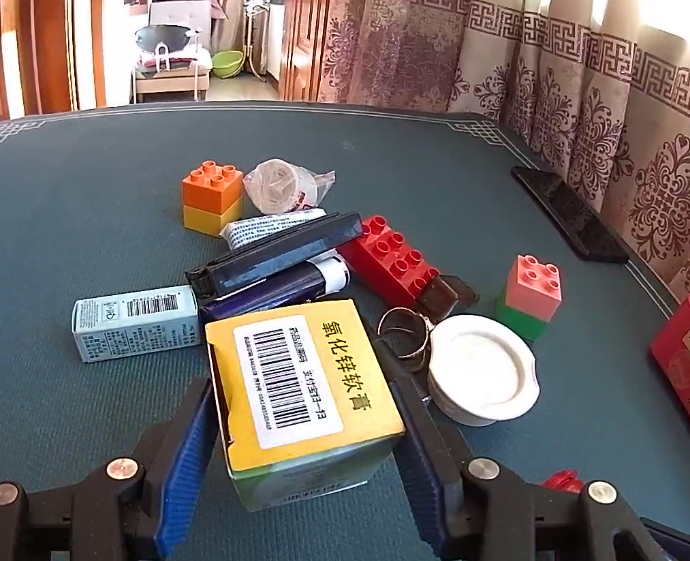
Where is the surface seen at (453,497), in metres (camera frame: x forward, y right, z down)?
(0.073, 0.023, 0.043)

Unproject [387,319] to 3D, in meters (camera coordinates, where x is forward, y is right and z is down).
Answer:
(0.232, 0.024, 0.021)

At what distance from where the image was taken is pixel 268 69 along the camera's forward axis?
3.803 metres

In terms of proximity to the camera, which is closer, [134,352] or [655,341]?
[134,352]

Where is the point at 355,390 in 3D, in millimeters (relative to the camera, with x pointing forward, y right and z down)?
(103, 3, 28)

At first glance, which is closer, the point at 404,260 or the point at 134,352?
the point at 134,352

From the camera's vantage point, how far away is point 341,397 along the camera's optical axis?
10.1cm

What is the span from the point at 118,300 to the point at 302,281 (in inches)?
3.84

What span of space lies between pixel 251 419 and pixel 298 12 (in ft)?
3.874

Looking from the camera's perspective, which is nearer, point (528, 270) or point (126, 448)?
point (126, 448)

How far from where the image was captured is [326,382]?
0.337 feet

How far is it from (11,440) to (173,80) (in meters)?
3.328

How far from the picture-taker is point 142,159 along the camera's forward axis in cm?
35.3

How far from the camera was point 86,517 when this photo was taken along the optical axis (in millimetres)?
56

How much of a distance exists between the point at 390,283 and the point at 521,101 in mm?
451

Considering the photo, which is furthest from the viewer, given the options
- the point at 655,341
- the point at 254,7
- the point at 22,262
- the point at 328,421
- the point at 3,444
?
the point at 254,7

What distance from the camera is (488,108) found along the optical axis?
604mm

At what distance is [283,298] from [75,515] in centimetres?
16.4

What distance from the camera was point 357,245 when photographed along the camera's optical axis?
255 millimetres

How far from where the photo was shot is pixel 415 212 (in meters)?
0.354

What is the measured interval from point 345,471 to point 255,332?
46 mm

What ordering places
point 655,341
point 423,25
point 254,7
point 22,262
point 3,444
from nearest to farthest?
point 3,444
point 22,262
point 655,341
point 423,25
point 254,7

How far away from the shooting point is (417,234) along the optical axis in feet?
1.075
